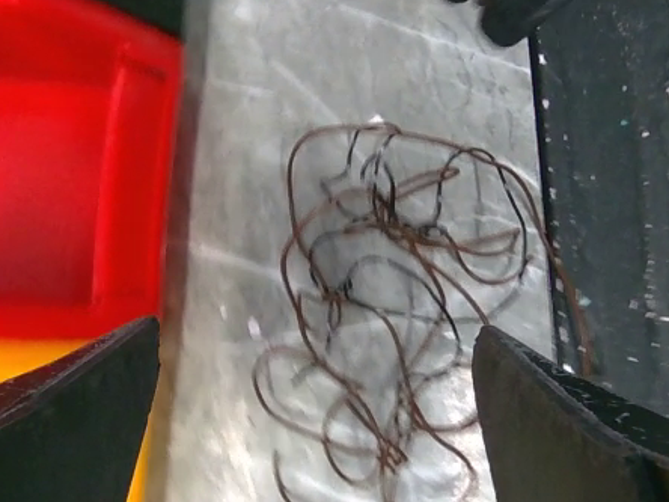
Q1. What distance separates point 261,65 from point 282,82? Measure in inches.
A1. They're about 0.5 inches apart.

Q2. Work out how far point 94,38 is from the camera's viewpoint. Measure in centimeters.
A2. I'd say 21.6 centimeters.

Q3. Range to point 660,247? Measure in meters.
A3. Approximately 0.265 meters.

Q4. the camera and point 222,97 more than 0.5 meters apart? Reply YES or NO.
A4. NO

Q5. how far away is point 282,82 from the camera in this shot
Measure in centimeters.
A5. Roughly 27.1 centimeters from the viewpoint.

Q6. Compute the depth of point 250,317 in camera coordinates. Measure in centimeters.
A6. Looks like 26.3 centimeters.

